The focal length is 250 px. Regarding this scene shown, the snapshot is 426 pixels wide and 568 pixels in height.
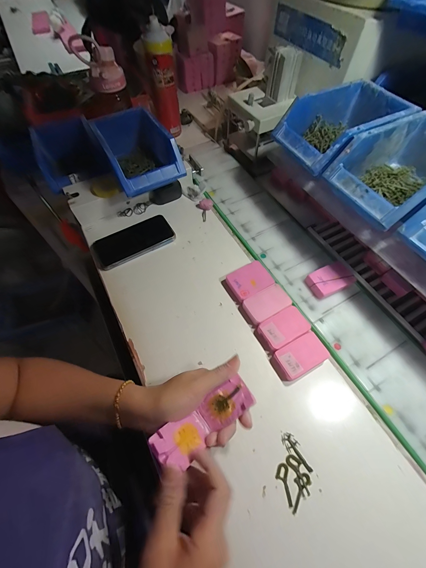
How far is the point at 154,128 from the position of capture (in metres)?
0.540

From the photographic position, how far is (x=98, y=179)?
508 millimetres

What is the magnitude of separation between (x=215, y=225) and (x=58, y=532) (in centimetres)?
46.4

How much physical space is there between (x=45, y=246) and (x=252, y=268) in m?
1.100

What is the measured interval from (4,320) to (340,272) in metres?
1.490

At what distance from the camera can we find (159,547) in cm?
19.9

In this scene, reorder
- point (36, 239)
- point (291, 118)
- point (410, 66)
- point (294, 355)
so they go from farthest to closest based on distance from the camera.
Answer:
point (36, 239), point (410, 66), point (291, 118), point (294, 355)

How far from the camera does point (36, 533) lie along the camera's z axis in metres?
0.204

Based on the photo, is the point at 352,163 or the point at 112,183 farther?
the point at 112,183

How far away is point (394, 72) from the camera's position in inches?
17.53

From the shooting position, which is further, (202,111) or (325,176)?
(202,111)

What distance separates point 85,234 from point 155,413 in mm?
385

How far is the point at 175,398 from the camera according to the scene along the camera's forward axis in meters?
0.268

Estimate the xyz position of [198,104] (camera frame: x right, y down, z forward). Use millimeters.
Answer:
(-45, -562, 770)

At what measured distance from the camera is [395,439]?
31.6cm

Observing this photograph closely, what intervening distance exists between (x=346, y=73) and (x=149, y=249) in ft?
1.571

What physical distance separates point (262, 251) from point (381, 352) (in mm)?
244

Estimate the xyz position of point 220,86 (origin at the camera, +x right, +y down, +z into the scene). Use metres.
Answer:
(0.027, -0.655, 0.817)

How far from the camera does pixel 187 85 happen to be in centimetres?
78.8

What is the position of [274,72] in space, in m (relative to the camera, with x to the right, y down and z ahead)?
(0.123, -0.425, 0.494)

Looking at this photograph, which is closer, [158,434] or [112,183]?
[158,434]

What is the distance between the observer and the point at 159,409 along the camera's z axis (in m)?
0.266

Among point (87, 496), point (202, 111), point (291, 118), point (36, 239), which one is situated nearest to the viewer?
point (87, 496)
